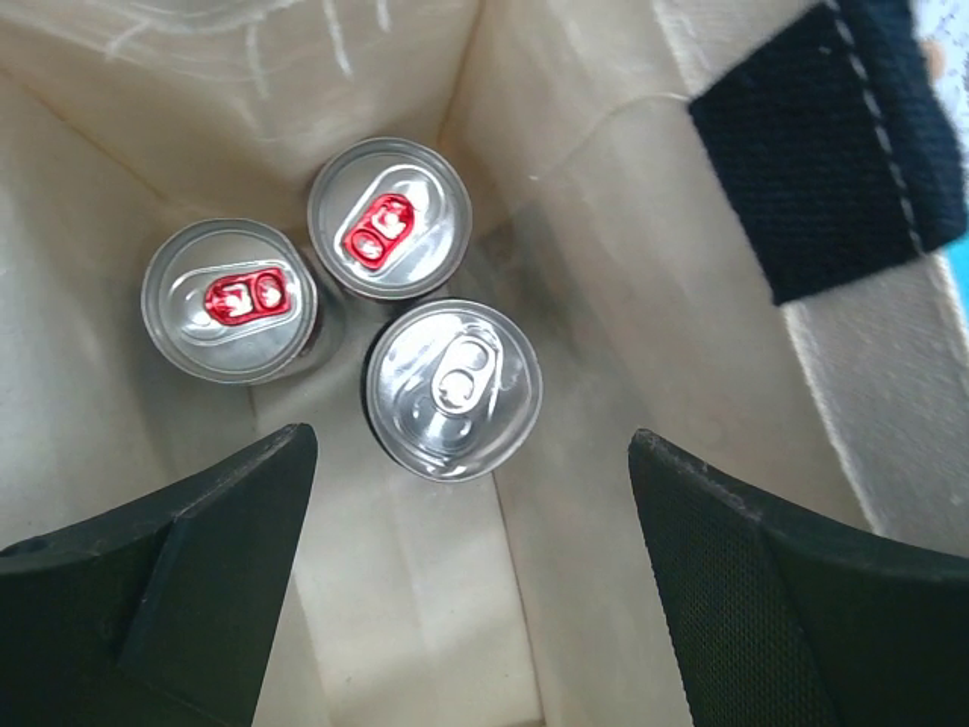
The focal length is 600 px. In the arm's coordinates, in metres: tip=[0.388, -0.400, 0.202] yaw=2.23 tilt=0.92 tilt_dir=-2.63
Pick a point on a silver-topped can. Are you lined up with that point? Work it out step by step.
Silver-topped can: at (451, 374)
Where the gripper would land if it went straight down: (449, 431)
Error right in the image ≈ 0.000 m
Error up in the image ≈ 0.016 m
Image right, in the arm's axes = (cos(yaw), sin(yaw)) = (cos(2.23), sin(2.23)) = (-0.612, 0.790)
Image up, in the arm's axes = (-sin(yaw), cos(yaw)) = (-0.790, -0.612)
Move = error right · image right + error up · image up = 0.000 · (-0.612, 0.790) + 0.016 · (-0.790, -0.612) = (-0.013, -0.010) m
New position = tip + move = (0.388, -0.400) + (-0.013, -0.010) = (0.375, -0.410) m
Distance to move = √((-0.013)² + (-0.010)²) = 0.016 m
Lined up (within 0.02 m)? 0.016 < 0.02, so yes
